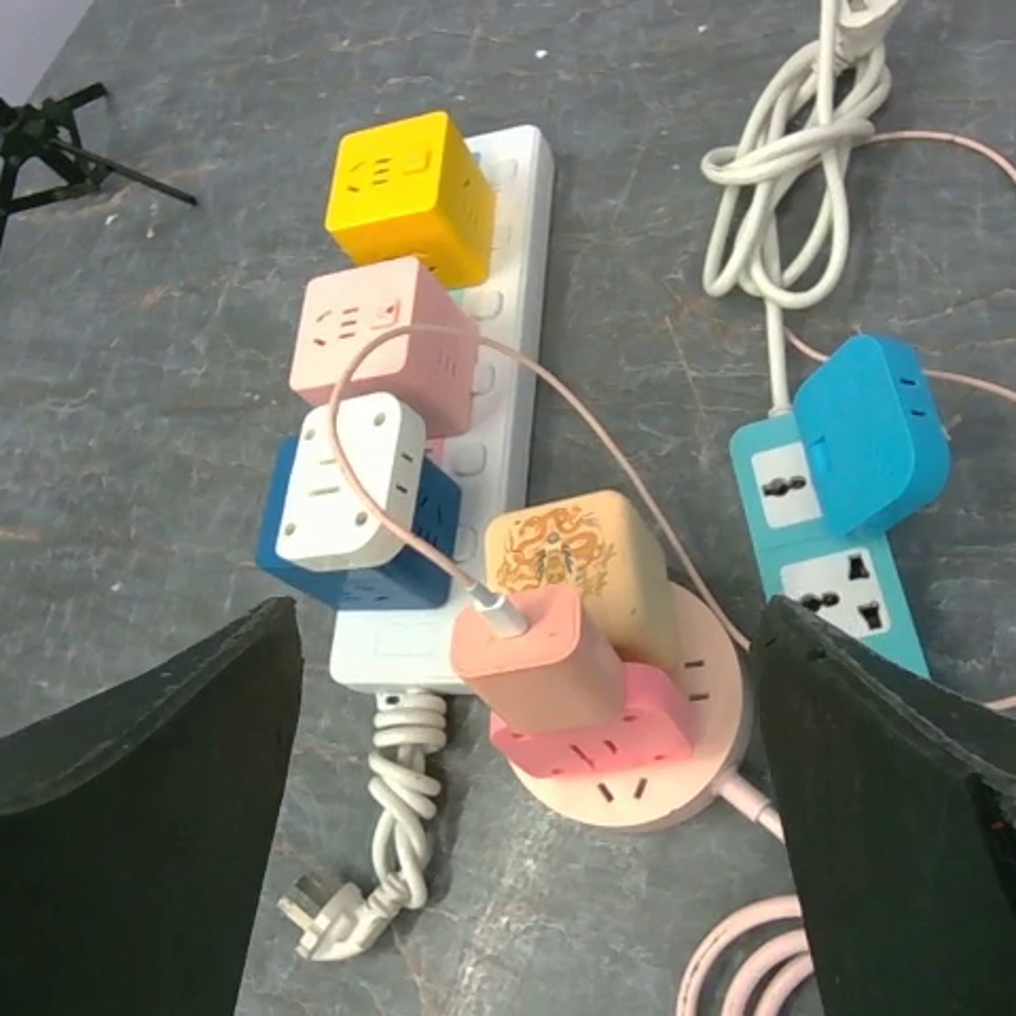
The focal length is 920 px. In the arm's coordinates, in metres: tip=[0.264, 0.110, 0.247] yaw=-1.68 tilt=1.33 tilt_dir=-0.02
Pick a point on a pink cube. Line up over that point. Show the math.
Pink cube: at (386, 295)
Spot straight below the gripper: (737, 787)
Gap right in the picture ≈ -0.120 m
Gap up in the picture ≈ 0.201 m
Picture right, in the arm's axes = (cos(yaw), sin(yaw)) = (cos(-1.68), sin(-1.68)) = (-0.109, -0.994)
Picture up, in the arm's axes = (-sin(yaw), cos(yaw)) = (0.994, -0.109)
Move = gap right × picture right + gap up × picture up = -0.120 × (-0.109, -0.994) + 0.201 × (0.994, -0.109) = (0.213, 0.097) m
Goal = tip + move = (0.264, 0.110) + (0.213, 0.097) = (0.477, 0.207) m
Length of the move = √(0.213² + 0.097²) = 0.234 m
Lined up already (within 0.02 m)? 0.234 ≥ 0.02, so no
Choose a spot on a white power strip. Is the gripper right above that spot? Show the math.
White power strip: at (392, 644)
Spot straight below the gripper: (737, 787)
Gap right in the picture ≈ -0.141 m
Gap up in the picture ≈ 0.065 m
Picture right, in the arm's axes = (cos(yaw), sin(yaw)) = (cos(-1.68), sin(-1.68)) = (-0.109, -0.994)
Picture up, in the arm's axes = (-sin(yaw), cos(yaw)) = (0.994, -0.109)
Move = gap right × picture right + gap up × picture up = -0.141 × (-0.109, -0.994) + 0.065 × (0.994, -0.109) = (0.080, 0.133) m
Goal = tip + move = (0.264, 0.110) + (0.080, 0.133) = (0.344, 0.243) m
Length of the move = √(0.080² + 0.133²) = 0.155 m
Lined up (within 0.02 m)? 0.155 ≥ 0.02, so no
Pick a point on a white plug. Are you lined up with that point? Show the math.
White plug: at (331, 534)
Spot straight below the gripper: (737, 787)
Gap right in the picture ≈ -0.124 m
Gap up in the picture ≈ 0.083 m
Picture right, in the arm's axes = (cos(yaw), sin(yaw)) = (cos(-1.68), sin(-1.68)) = (-0.109, -0.994)
Picture up, in the arm's axes = (-sin(yaw), cos(yaw)) = (0.994, -0.109)
Move = gap right × picture right + gap up × picture up = -0.124 × (-0.109, -0.994) + 0.083 × (0.994, -0.109) = (0.096, 0.114) m
Goal = tip + move = (0.264, 0.110) + (0.096, 0.114) = (0.360, 0.224) m
Length of the move = √(0.096² + 0.114²) = 0.149 m
Lined up (within 0.02 m)? 0.149 ≥ 0.02, so no
